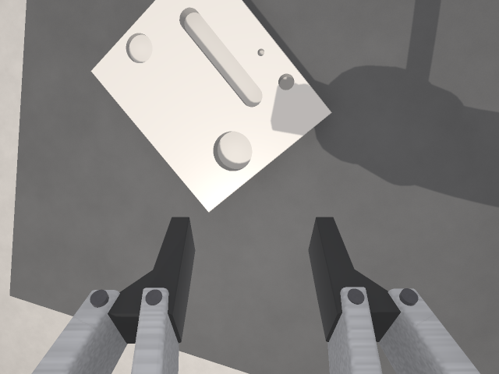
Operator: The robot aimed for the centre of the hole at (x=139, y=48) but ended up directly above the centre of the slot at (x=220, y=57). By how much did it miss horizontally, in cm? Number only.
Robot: 7
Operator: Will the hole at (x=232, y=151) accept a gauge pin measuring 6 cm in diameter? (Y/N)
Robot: N
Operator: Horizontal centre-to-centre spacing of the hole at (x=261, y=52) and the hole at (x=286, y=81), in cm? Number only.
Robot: 3
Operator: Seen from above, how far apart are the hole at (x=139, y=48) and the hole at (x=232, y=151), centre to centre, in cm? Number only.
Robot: 12
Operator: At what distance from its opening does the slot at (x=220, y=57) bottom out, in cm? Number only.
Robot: 1
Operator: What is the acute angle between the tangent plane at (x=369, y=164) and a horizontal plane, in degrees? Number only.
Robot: 0
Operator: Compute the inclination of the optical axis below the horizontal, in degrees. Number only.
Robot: 76
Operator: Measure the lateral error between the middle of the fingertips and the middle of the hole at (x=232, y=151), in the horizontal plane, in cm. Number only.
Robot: 4
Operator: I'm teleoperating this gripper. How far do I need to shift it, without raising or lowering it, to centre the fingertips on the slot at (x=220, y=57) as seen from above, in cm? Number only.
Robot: 11
